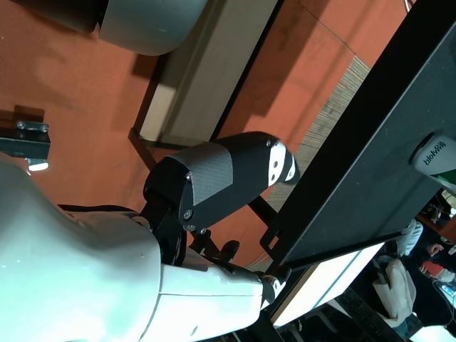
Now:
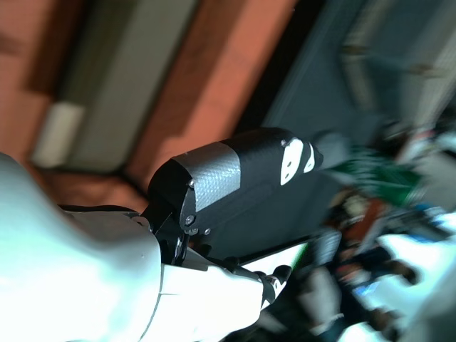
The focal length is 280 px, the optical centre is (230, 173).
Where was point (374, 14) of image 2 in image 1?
out of view
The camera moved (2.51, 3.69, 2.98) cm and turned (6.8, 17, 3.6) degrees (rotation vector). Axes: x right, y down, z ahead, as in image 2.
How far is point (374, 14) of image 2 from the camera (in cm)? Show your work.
Same point in image 1: out of view, so can't triangulate
Depth by eye ≈ 30.5 cm
